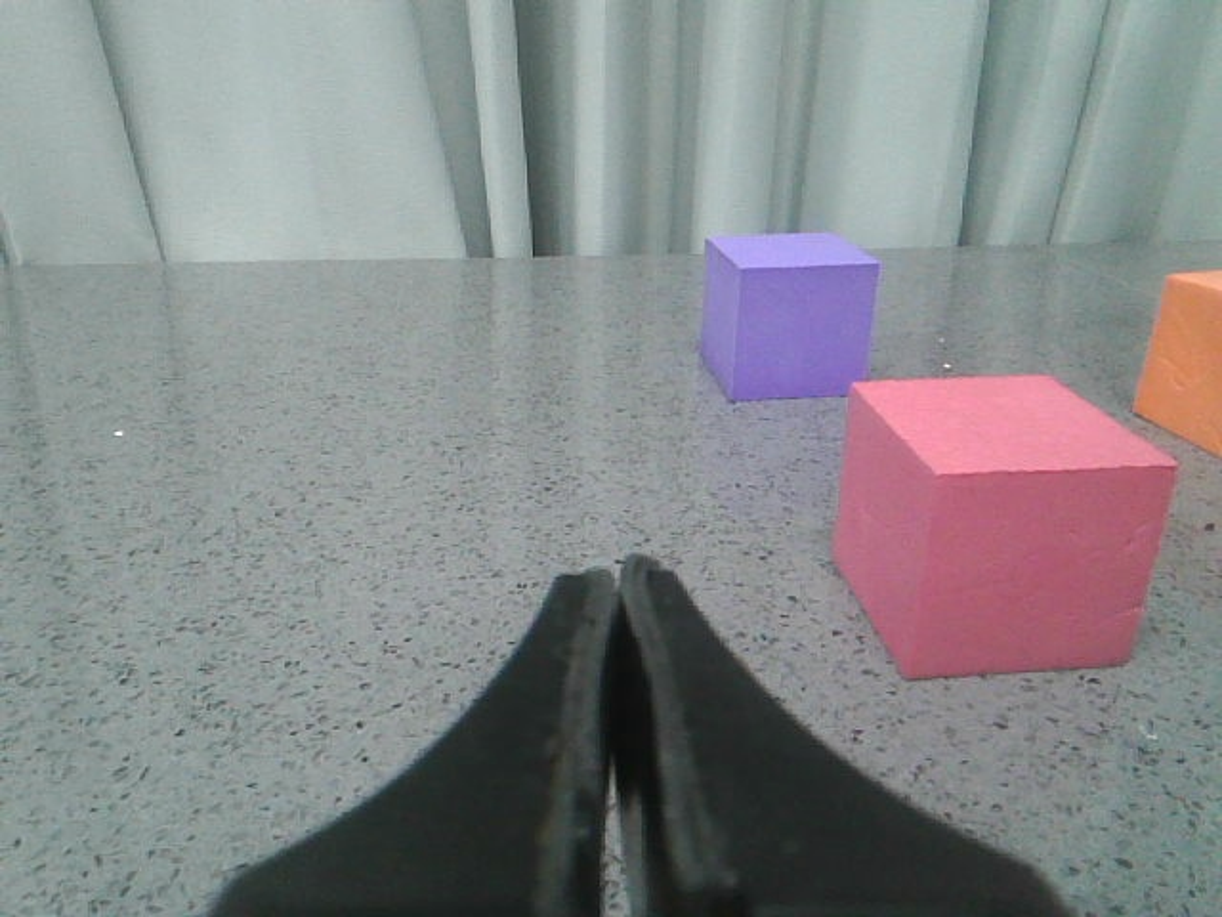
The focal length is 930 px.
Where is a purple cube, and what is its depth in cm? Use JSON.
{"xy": [787, 297], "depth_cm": 39.1}
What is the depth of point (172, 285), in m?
0.568
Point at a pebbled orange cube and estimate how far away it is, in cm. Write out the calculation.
Position in the image: (1180, 377)
Edges: (1178, 274), (1178, 434)
Apparent size = 434 - 274 = 160 px
True size ≈ 6.3 cm
Depth = focal length × true size / apparent size = 930 × 6.3 / 160 = 36.6 cm
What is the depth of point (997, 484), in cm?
21.9
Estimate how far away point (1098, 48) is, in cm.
64.1
